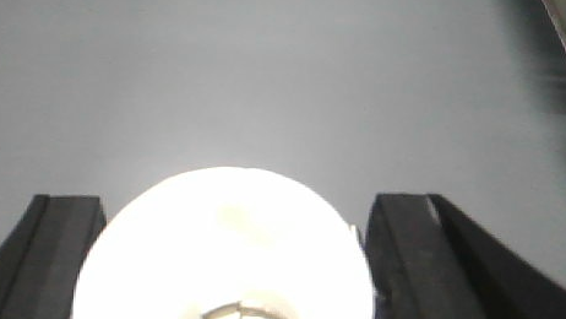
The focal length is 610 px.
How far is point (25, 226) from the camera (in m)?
0.131
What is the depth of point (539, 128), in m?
1.599
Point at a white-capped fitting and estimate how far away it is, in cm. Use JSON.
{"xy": [227, 280], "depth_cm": 12.8}
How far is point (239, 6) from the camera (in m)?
1.855
